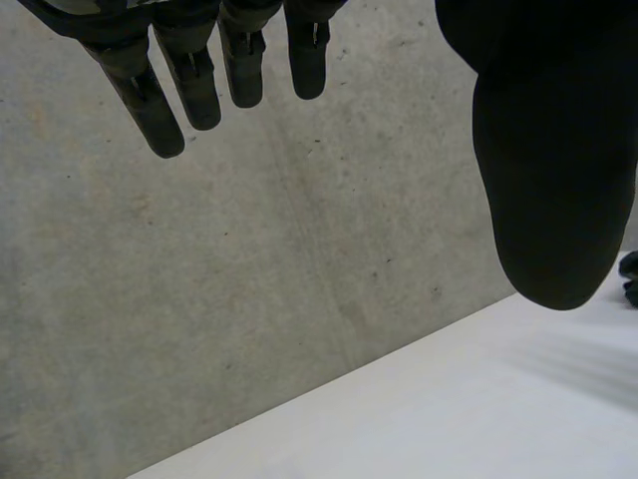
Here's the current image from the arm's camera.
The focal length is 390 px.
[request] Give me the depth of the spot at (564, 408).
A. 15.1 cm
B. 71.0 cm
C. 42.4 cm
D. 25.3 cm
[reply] C
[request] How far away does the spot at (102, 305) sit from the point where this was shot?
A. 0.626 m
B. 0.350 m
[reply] A
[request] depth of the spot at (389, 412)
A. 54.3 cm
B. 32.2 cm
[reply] A
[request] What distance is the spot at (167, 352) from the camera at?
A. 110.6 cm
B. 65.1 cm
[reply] B
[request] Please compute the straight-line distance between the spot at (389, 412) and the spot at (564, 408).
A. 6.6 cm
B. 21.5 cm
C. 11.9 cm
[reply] B
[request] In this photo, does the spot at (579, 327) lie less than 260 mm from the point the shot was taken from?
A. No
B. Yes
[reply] A
